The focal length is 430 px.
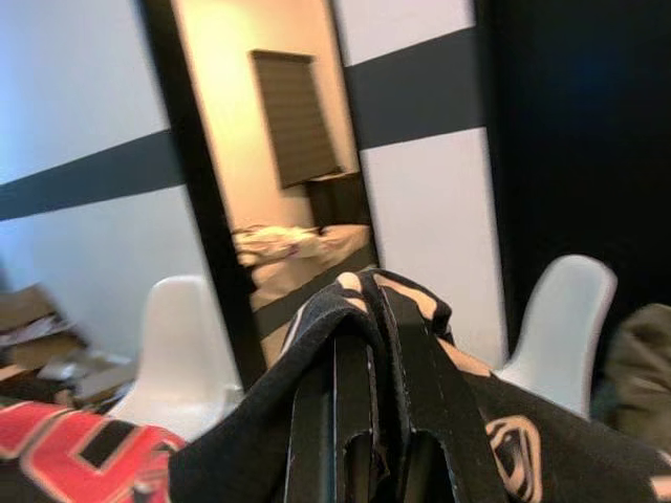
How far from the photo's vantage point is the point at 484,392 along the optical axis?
85mm

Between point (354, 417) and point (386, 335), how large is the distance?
0.072 ft

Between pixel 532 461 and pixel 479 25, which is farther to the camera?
pixel 479 25

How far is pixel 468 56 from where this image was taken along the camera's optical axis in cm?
86.3

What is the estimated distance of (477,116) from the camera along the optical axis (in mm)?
897

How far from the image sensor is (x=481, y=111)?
0.886 metres

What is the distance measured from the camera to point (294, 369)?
0.257 ft

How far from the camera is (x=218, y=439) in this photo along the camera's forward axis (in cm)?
8.0

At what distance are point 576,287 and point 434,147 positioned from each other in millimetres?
421

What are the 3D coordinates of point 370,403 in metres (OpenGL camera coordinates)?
(0.006, -0.026, -0.070)

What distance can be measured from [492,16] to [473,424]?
3.192 feet

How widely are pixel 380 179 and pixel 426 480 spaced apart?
1032mm

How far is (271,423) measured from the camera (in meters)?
0.077

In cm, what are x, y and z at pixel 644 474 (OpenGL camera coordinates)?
(6.2, -4.6, -8.6)

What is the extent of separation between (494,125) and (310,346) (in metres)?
0.920

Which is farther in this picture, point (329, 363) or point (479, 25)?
point (479, 25)

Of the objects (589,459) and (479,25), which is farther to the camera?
(479,25)

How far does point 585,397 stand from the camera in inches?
29.48

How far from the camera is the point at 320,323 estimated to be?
86 mm

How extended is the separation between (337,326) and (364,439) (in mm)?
22

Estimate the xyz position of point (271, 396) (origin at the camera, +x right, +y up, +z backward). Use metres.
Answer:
(-0.012, -0.028, -0.079)
